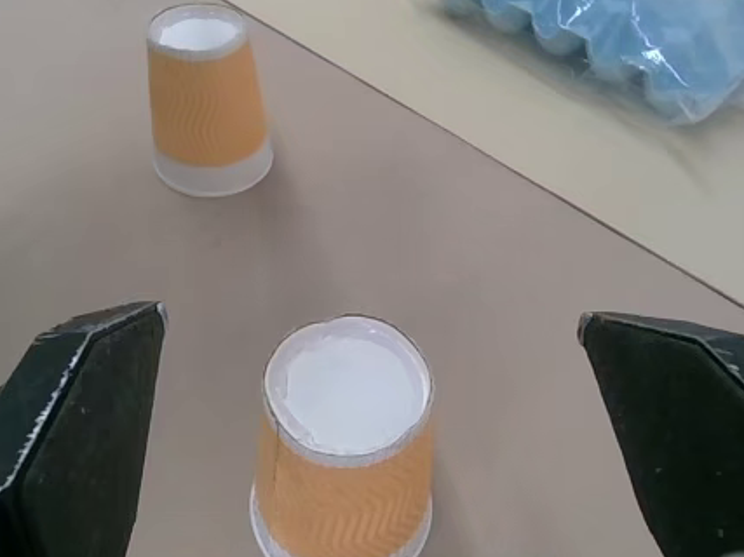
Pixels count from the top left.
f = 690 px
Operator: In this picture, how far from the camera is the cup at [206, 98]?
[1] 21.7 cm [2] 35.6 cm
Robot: [2] 35.6 cm
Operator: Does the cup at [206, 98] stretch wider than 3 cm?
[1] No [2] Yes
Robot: [2] Yes
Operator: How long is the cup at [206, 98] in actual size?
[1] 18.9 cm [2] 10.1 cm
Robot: [2] 10.1 cm
